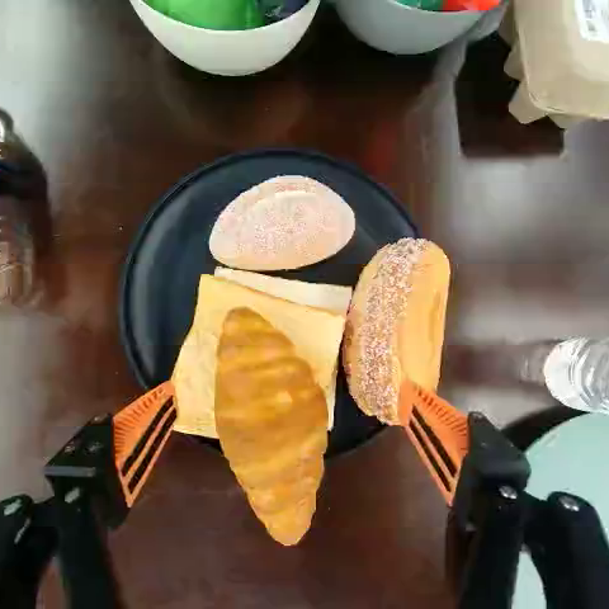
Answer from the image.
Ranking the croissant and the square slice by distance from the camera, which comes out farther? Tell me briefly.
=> The square slice.
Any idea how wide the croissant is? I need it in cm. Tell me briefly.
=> The croissant: about 6.4 centimetres.
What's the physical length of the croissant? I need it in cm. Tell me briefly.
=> Roughly 12.6 centimetres.
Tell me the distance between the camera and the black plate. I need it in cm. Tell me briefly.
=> Depth: 24.2 centimetres.
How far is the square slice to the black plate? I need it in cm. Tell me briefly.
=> Straight line: 9.6 centimetres.
